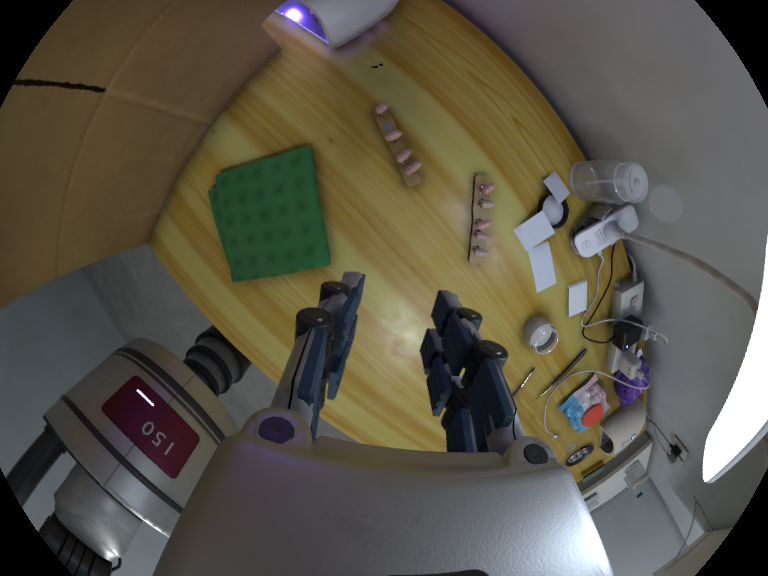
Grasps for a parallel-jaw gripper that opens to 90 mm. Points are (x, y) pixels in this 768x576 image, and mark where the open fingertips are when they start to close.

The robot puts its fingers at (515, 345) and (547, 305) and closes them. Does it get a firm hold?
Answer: Yes

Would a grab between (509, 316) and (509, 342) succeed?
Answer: No

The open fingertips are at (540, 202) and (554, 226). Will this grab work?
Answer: No

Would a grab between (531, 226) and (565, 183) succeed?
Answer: No

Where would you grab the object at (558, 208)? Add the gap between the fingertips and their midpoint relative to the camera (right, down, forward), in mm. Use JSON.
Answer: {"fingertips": [[531, 200], [565, 228]], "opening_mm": 71, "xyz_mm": [225, -99, 286]}

